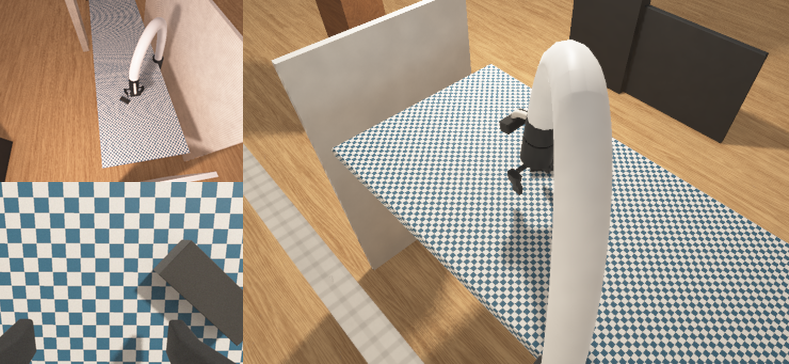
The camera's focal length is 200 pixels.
Query: What is the Euclidean distance between pixel (75, 187) and the block at (211, 291)?
Result: About 10.9 centimeters
Query: I need to know: is the block at (211, 291) over 30 centimeters from the camera?
Result: No
Query: Let me know the depth of pixel (229, 228).
Result: About 13.7 centimeters
Query: Depth to pixel (75, 187), please.
Result: About 12.8 centimeters
Query: Pixel (225, 294) — depth?
Result: About 12.5 centimeters
Query: How far does the camera sit from pixel (120, 310)?
Result: About 14.5 centimeters
Query: I'm trying to figure out if pixel (62, 346) or pixel (199, 272) is closer to the camera. Which?
Result: Pixel (199, 272)
Query: How far do you reckon pixel (225, 294) is from pixel (120, 310)?
Result: About 6.9 centimeters
